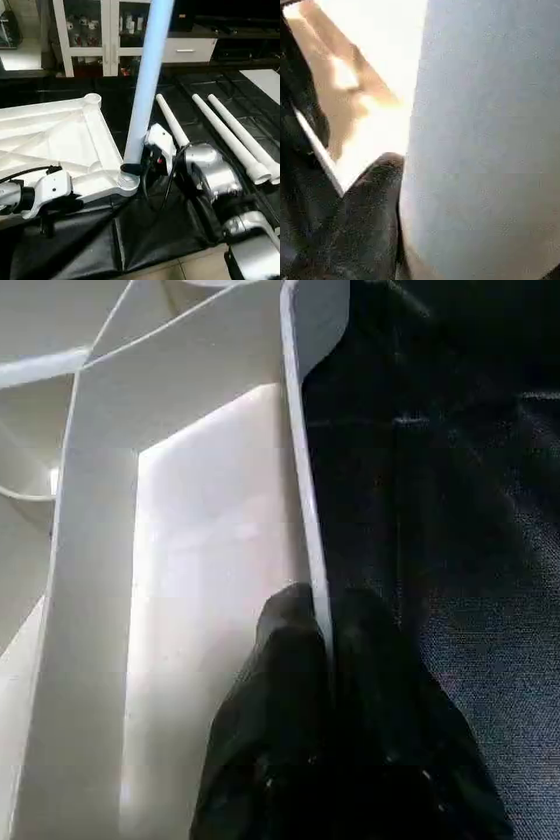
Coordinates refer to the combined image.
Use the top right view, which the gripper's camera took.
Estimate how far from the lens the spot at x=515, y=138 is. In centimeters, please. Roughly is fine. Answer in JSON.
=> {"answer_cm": 5}
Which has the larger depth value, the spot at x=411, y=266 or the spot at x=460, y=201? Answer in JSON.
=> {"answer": "spot at x=411, y=266"}
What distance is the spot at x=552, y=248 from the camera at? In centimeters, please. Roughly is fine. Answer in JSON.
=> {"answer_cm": 7}
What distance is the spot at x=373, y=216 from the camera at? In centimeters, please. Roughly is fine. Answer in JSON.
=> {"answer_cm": 7}
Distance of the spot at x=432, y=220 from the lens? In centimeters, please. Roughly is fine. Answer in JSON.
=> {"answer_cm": 7}
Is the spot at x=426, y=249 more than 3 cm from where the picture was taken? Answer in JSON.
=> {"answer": true}
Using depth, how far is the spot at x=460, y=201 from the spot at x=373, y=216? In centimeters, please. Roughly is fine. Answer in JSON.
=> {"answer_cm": 2}
